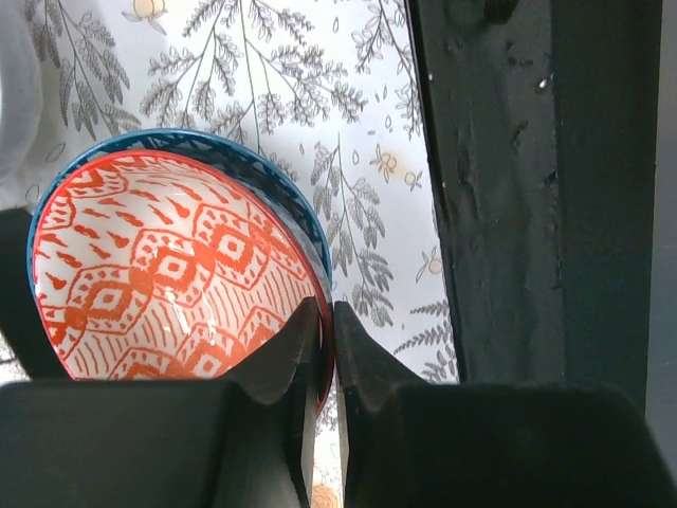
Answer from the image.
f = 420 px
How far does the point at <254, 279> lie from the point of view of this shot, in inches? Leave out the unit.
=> 6.7
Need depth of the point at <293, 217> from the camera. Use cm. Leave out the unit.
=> 14.5
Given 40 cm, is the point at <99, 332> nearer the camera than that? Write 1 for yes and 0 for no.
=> 1
